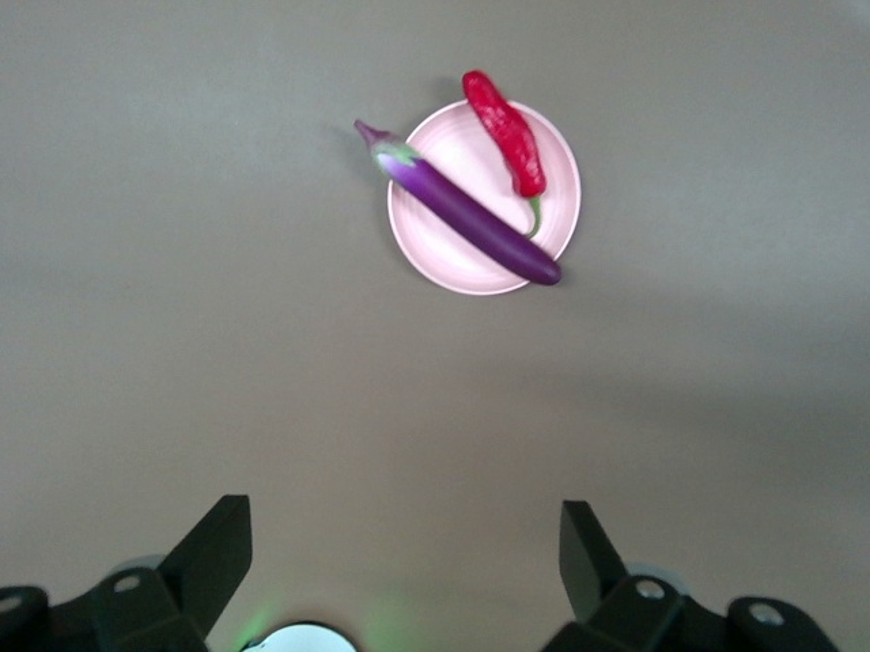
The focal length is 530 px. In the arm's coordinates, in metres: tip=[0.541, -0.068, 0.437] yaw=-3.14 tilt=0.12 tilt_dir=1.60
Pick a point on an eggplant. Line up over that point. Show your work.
Eggplant: pixel (400, 162)
Spot straight below the gripper: (429, 307)
Gap right in the image ≈ -0.023 m
Gap up in the image ≈ 0.151 m
Image right, in the arm's axes = (cos(yaw), sin(yaw)) = (cos(-3.14), sin(-3.14)) = (-1.000, -0.002)
Image up, in the arm's axes = (-sin(yaw), cos(yaw)) = (0.002, -1.000)
Move = gap right × image right + gap up × image up = -0.023 × (-1.000, -0.002) + 0.151 × (0.002, -1.000) = (0.023, -0.151) m
Target = tip + move = (0.541, -0.068) + (0.023, -0.151) = (0.564, -0.219) m
Length of the move = √(0.023² + (-0.151)²) = 0.153 m
Already lined up (within 0.02 m)? 0.153 ≥ 0.02, so no
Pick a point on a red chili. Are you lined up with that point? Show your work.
Red chili: pixel (503, 121)
Spot straight below the gripper: (429, 307)
Gap right in the image ≈ 0.075 m
Gap up in the image ≈ 0.187 m
Image right, in the arm's axes = (cos(yaw), sin(yaw)) = (cos(-3.14), sin(-3.14)) = (-1.000, -0.002)
Image up, in the arm's axes = (-sin(yaw), cos(yaw)) = (0.002, -1.000)
Move = gap right × image right + gap up × image up = 0.075 × (-1.000, -0.002) + 0.187 × (0.002, -1.000) = (-0.075, -0.187) m
Target = tip + move = (0.541, -0.068) + (-0.075, -0.187) = (0.466, -0.255) m
Length of the move = √((-0.075)² + (-0.187)²) = 0.201 m
Lined up (within 0.02 m)? 0.201 ≥ 0.02, so no
